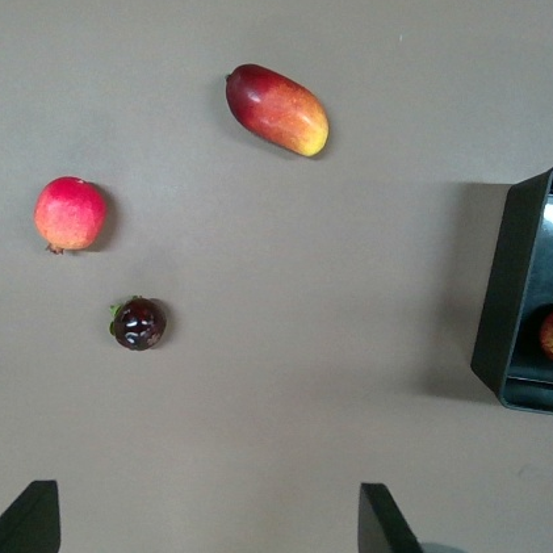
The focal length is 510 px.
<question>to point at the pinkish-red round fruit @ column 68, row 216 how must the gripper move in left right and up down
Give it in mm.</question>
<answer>171 left / 135 up</answer>
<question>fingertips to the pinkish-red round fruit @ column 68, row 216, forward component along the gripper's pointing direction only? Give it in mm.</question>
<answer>384</answer>
